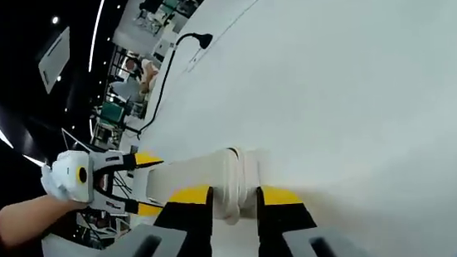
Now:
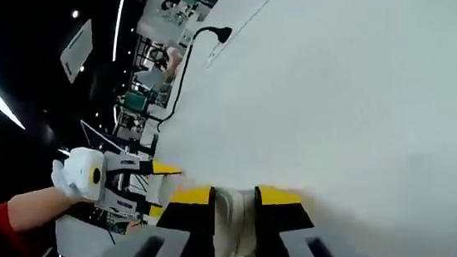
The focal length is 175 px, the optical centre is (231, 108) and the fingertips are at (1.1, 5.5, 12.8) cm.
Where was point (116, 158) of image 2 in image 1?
[101, 156]
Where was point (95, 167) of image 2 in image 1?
[81, 167]
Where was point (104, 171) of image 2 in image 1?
[91, 171]
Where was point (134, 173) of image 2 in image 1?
[119, 170]
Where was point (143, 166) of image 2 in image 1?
[127, 160]
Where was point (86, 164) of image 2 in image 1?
[72, 164]
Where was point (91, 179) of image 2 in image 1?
[78, 178]
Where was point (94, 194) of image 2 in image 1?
[83, 194]
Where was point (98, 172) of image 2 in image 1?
[84, 172]
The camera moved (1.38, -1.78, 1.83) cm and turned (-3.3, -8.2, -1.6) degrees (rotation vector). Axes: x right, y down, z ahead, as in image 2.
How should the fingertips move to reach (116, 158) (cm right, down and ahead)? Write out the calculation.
Same point in image 1: (101, 156)
Lens distortion: too large to triangulate
Estimated depth ≈ 23.2 cm
Right of the camera ≈ -18.6 cm
Down from the camera ≈ 8.1 cm
Offset = (right, down, depth) − fingertips = (-18.6, 8.1, 23.2) − (1.1, 5.5, 12.8) = (-19.7, 2.6, 10.4) cm
If I closed now, would that point be between the fingertips? no
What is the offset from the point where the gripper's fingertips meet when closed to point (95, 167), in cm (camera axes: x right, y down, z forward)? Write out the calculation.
Same point in image 1: (81, 167)
Lens distortion: too large to triangulate
Estimated depth ≈ 17.7 cm
Right of the camera ≈ -18.6 cm
Down from the camera ≈ 8.1 cm
Offset = (right, down, depth) − fingertips = (-18.6, 8.1, 17.7) − (1.1, 5.5, 12.8) = (-19.7, 2.6, 4.9) cm
If I closed now, would that point be between the fingertips? no
